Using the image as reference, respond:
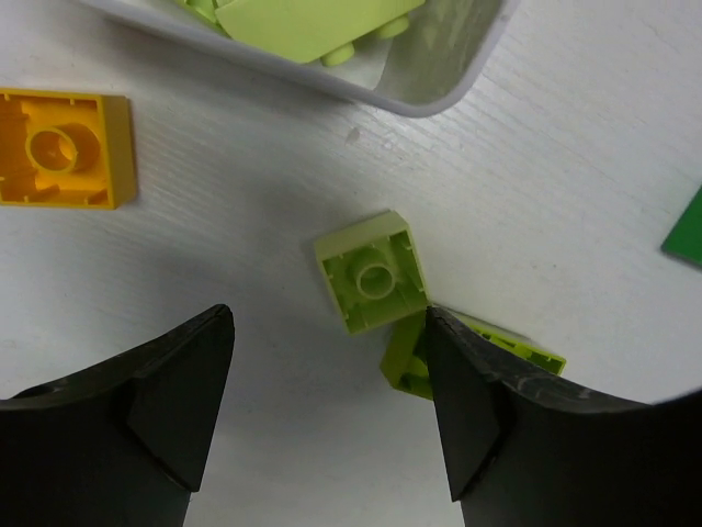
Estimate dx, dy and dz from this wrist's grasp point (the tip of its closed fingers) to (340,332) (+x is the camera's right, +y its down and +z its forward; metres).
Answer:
(0.004, 0.009, 0.026)

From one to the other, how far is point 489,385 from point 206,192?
11.2cm

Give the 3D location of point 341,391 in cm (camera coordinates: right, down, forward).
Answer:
(0.0, 5.3, 18.6)

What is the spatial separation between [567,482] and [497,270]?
4.85 inches

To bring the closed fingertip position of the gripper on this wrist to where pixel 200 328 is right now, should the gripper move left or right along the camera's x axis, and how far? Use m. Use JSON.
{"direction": "left", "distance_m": 0.034}

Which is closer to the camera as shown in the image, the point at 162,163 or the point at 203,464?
the point at 203,464

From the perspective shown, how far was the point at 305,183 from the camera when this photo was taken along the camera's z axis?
0.152 meters

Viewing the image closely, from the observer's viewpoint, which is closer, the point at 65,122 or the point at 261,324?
the point at 65,122

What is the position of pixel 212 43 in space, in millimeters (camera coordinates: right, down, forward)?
(-22, -38, 72)

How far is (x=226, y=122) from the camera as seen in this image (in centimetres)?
14.2

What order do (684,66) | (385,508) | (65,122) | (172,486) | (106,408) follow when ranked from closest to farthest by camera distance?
1. (106,408)
2. (172,486)
3. (65,122)
4. (684,66)
5. (385,508)

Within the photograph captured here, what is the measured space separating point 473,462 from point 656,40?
0.510 ft

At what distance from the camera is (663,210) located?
0.565 feet

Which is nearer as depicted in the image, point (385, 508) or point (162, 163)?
point (162, 163)

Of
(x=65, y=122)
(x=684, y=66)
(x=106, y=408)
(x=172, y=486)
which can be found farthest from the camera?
(x=684, y=66)

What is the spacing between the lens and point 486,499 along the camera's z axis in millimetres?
85

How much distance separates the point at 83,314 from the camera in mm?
160

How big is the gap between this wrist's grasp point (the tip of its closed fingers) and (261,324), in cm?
3.4

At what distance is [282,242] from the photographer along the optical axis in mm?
159

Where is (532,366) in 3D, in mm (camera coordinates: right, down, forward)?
(40, 21, 91)

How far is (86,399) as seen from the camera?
0.068 metres

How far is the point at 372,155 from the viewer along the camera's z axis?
0.151 meters

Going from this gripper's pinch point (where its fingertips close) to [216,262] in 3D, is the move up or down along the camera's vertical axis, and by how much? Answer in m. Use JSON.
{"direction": "up", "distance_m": 0.018}

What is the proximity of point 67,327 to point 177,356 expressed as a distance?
8.9cm

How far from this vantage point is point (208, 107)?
13.9 cm

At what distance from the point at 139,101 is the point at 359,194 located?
78mm

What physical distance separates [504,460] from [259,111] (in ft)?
0.400
